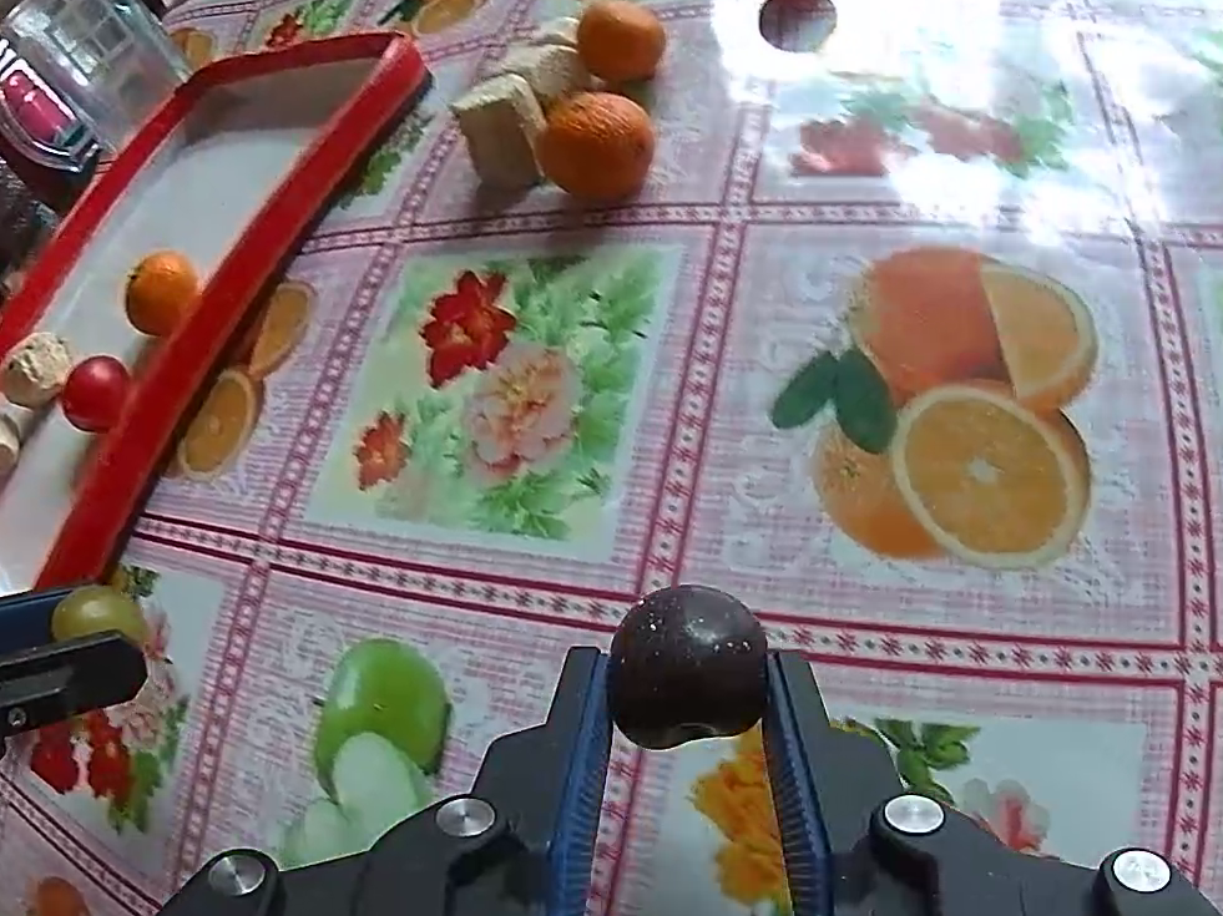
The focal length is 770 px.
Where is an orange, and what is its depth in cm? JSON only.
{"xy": [595, 146], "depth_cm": 21.4}
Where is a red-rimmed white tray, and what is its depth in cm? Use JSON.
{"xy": [256, 141], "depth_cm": 32.6}
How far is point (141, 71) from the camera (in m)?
0.326
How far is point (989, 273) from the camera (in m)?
0.190
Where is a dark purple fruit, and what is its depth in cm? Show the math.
Location: (685, 669)
Opposite edges: (686, 586), (686, 740)
Size in pixels = 740 − 586 = 154 px
Real size ≈ 2.5 cm
Distance = focal length × real size ÷ size in pixels = 770 × 2.5 ÷ 154 = 12.5 cm
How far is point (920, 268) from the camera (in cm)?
19.6
